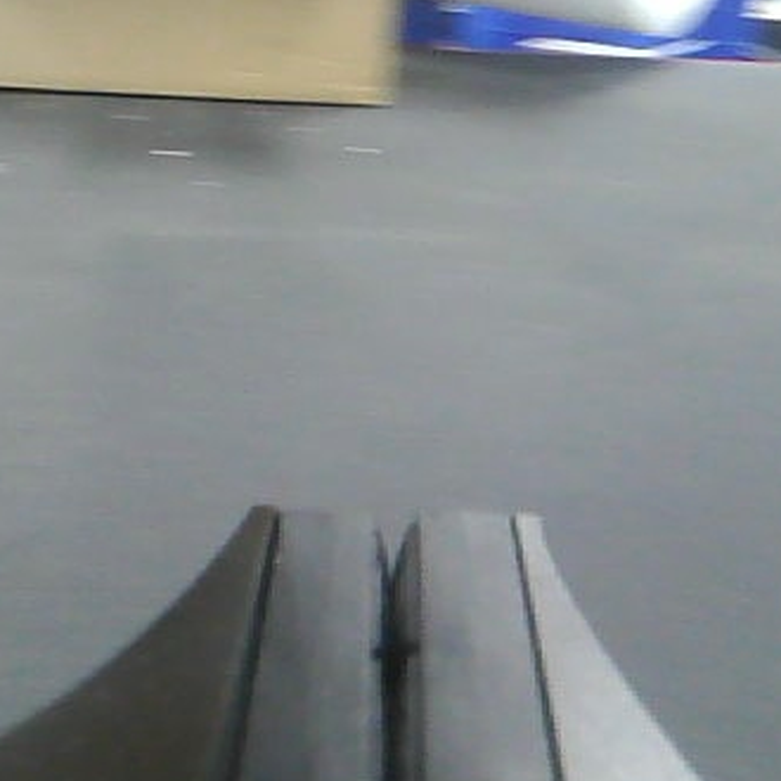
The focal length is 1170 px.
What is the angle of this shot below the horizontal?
25°
